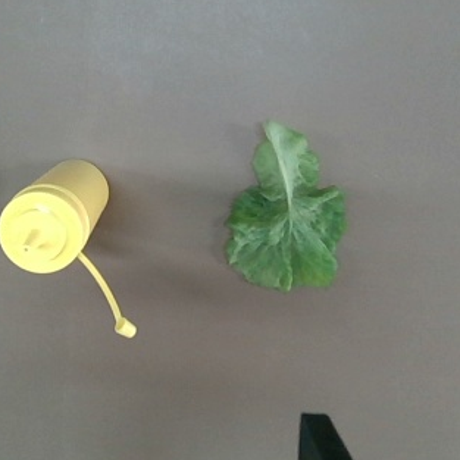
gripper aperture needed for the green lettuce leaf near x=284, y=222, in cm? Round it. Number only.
11
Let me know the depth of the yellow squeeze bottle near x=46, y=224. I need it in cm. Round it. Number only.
40
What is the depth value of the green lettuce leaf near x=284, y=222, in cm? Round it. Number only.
55
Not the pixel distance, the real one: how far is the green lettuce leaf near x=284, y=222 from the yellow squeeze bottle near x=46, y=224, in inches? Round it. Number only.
10
